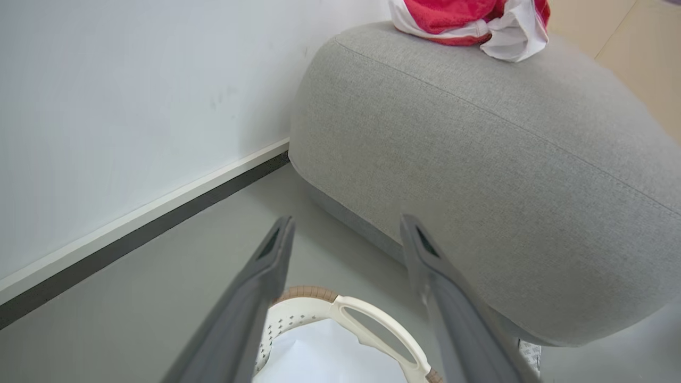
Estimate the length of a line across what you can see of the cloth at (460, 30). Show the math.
Real span ≈ 18.0 cm
Edges: (401, 30), (546, 30)
Apparent span = 546 - 401 = 145 px
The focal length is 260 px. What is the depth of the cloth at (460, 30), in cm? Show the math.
Depth = focal length · real span / apparent span = 260 · 18.0 / 145 = 32.3 cm
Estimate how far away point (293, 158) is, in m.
0.474
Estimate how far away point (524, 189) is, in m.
0.280
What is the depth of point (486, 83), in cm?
30.5
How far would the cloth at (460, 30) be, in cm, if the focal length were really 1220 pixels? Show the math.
Depth = focal length · real span / apparent span = 1220 · 18.0 / 145 = 151.4 cm
